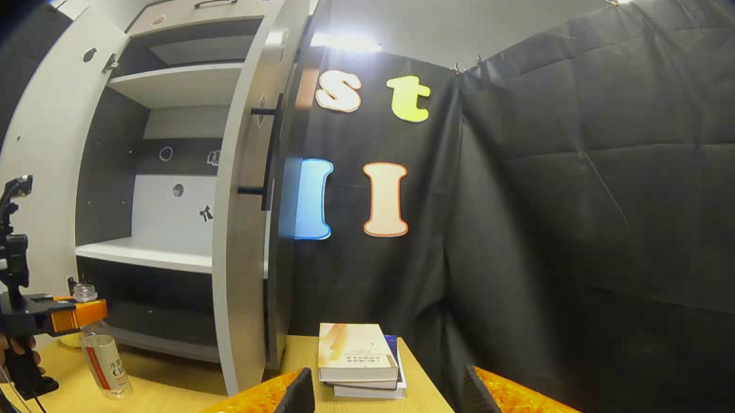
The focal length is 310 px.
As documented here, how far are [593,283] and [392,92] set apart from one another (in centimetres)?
108.8

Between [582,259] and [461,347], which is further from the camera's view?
[461,347]

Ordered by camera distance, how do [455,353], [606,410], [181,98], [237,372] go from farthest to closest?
1. [455,353]
2. [181,98]
3. [606,410]
4. [237,372]

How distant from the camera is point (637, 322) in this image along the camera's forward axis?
0.43m

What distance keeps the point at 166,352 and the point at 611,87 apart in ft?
4.25

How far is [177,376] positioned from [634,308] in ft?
3.77

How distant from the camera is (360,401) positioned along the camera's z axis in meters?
0.56

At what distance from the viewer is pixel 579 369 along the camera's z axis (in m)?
0.53

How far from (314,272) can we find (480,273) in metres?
0.57

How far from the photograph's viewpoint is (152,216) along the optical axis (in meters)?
0.73

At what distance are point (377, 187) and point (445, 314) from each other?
61.3 cm

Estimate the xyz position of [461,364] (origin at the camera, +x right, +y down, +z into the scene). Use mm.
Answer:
(334, 627, 895)

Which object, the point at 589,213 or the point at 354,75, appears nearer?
the point at 589,213

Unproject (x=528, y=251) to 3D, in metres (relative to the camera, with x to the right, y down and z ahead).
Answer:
(0.480, 0.140, 0.799)

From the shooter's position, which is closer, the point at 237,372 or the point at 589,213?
the point at 237,372

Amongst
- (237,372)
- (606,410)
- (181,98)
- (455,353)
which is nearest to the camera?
(237,372)

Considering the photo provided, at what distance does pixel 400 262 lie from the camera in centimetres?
110.3

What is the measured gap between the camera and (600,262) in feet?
1.85

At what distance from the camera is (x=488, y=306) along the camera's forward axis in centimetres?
89.7

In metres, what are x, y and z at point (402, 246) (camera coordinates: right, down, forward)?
(0.130, 0.169, 1.115)

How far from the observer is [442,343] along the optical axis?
101.8 centimetres

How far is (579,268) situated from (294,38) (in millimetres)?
869

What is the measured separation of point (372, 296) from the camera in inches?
41.38
